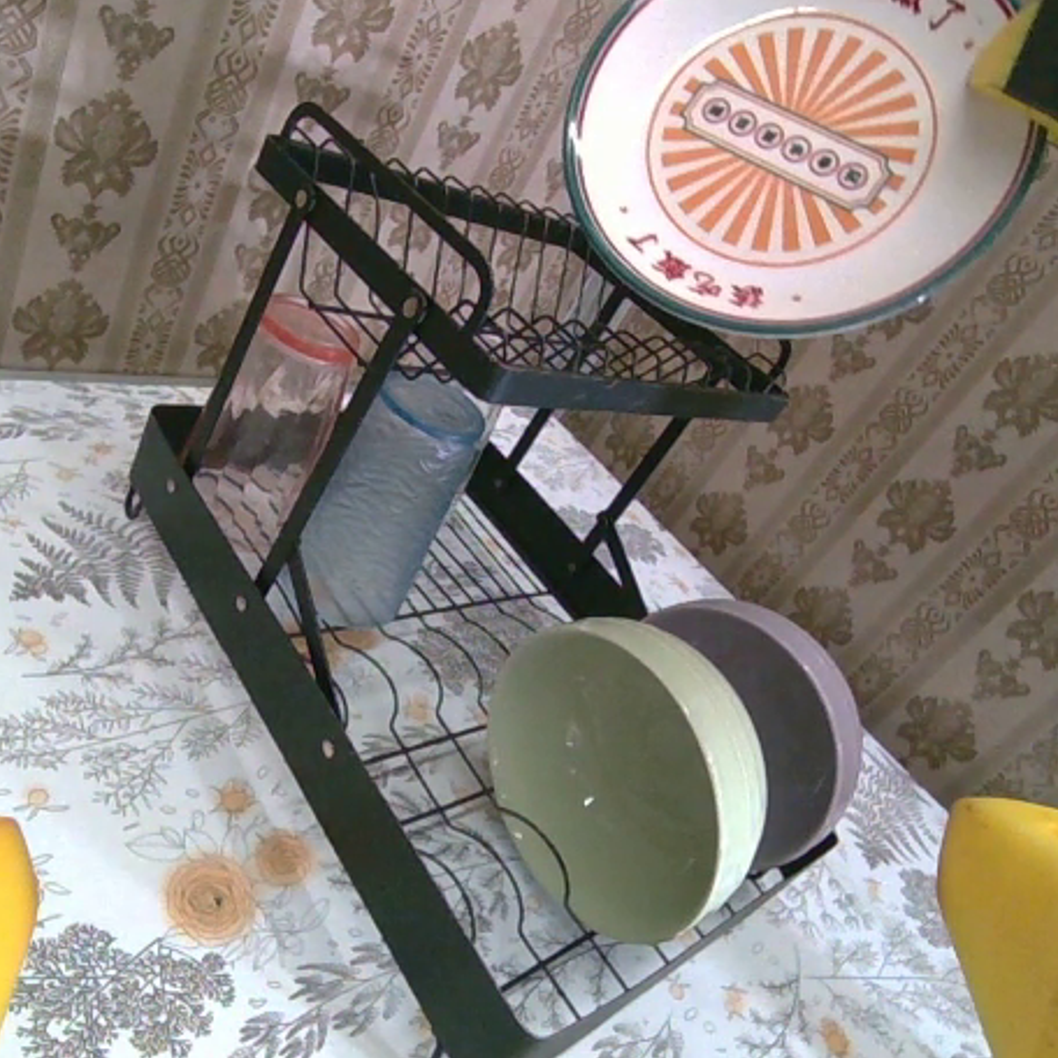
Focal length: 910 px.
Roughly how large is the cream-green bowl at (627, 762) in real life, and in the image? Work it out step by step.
Actual span ≈ 14.5 cm
Opposite edges: (556, 627), (701, 918)
Apparent span = sqrt((701 - 556)^2 + (918 - 627)^2) = 325 px
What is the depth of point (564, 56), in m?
0.76
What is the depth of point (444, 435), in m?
0.48
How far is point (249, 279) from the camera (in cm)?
72.8
